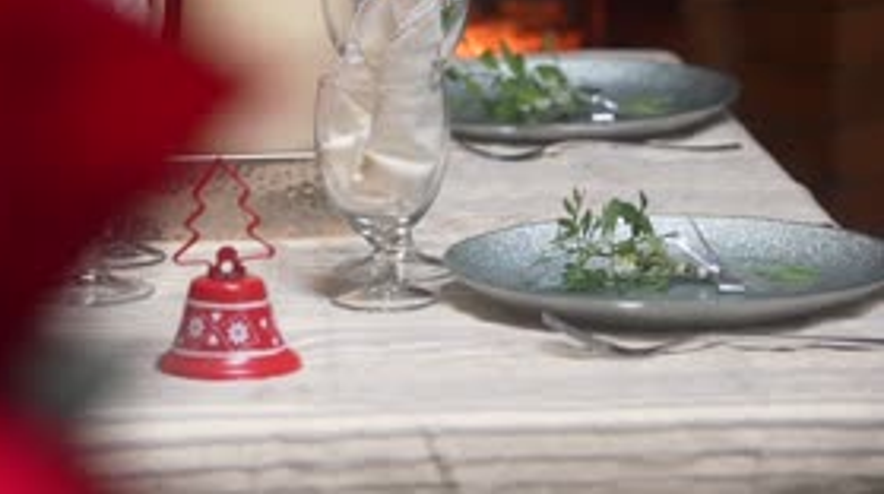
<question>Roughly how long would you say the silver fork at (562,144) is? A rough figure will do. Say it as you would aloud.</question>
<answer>Twenty centimetres</answer>
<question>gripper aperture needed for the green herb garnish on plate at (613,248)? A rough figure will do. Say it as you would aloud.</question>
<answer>Eight centimetres</answer>
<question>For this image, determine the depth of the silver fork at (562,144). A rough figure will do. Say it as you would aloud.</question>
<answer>Three hundred twenty-two centimetres</answer>
